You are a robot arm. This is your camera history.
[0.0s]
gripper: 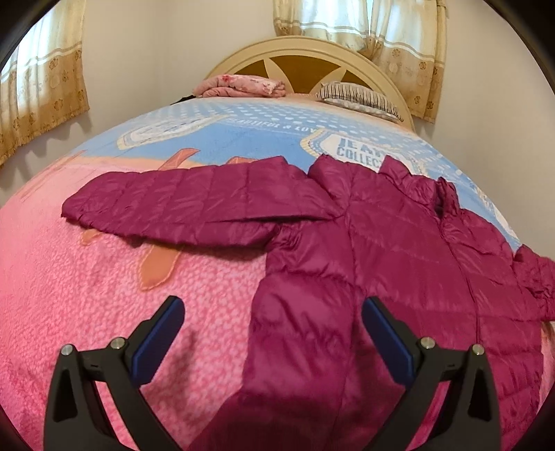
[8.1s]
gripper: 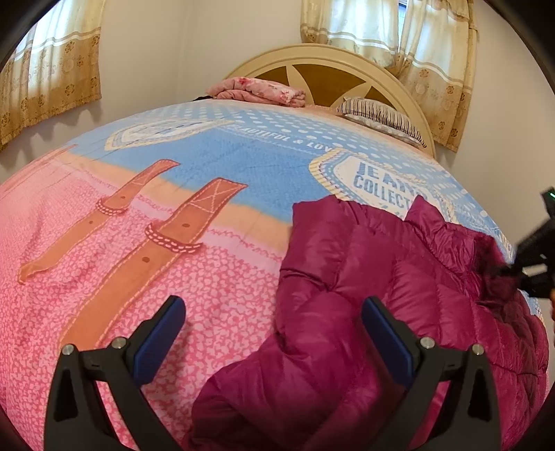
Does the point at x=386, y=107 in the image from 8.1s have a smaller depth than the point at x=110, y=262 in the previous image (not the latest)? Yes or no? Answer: No
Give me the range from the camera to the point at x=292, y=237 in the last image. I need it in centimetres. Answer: 15
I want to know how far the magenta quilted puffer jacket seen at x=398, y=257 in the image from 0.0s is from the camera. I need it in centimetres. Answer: 17
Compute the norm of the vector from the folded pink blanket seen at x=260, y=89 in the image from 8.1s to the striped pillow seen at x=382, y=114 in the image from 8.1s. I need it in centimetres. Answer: 74
